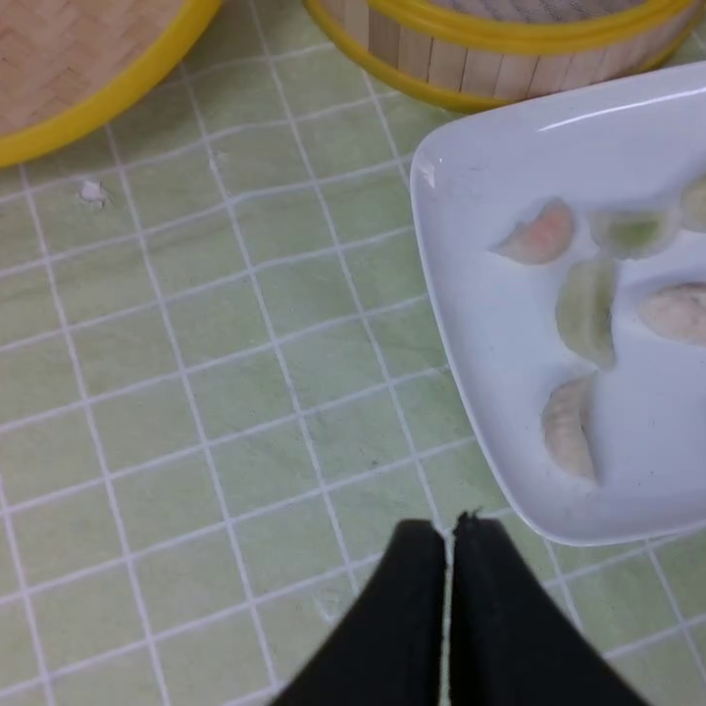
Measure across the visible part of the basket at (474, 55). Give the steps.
Real size ≈ 17.8 cm
Edges: (347, 55), (670, 55)
Apparent size = 670 - 347 = 323 px
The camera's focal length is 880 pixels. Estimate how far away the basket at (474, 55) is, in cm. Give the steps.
Distance from the camera = focal length · real size / apparent size = 880 · 17.8 / 323 = 48.5 cm
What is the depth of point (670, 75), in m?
0.481
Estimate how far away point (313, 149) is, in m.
0.480
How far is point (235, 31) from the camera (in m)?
0.495
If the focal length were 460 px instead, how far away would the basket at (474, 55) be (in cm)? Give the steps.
Distance from the camera = focal length · real size / apparent size = 460 · 17.8 / 323 = 25.3 cm
